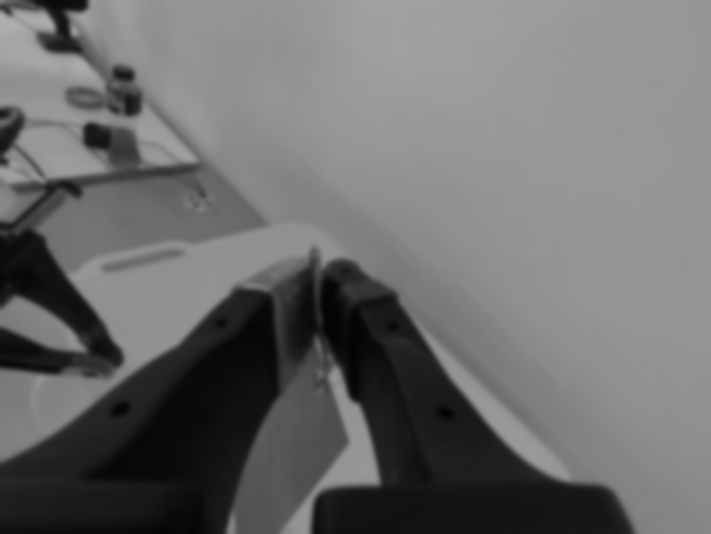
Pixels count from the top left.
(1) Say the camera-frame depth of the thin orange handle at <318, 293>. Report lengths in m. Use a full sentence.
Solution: The distance from the camera to the thin orange handle at <318, 293> comes out to 0.122 meters.
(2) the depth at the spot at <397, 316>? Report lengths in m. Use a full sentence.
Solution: From the lens, the spot at <397, 316> is about 0.095 meters away.
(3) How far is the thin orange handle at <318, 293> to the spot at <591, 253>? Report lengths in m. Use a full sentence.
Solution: The 3D distance between the thin orange handle at <318, 293> and the spot at <591, 253> comes to 0.540 meters.
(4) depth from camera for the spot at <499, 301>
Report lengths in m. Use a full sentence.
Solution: The spot at <499, 301> has a depth from the camera of 0.676 meters.
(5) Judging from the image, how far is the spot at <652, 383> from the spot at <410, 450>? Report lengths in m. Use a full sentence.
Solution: The actual distance between the spot at <652, 383> and the spot at <410, 450> is close to 0.627 meters.
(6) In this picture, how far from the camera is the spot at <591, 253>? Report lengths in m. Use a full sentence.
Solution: Seen from the camera, the spot at <591, 253> lies at a depth of 0.563 meters.
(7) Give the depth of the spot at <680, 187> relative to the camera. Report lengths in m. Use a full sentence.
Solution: The spot at <680, 187> appears at a camera distance of 0.481 meters.
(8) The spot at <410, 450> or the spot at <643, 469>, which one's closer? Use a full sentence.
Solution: Looking at the spot at <643, 469> and the spot at <410, 450>, what sits nearer the lens is the spot at <410, 450>.
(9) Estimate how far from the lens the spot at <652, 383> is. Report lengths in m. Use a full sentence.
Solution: The spot at <652, 383> lies at roughly 0.554 meters from the camera.
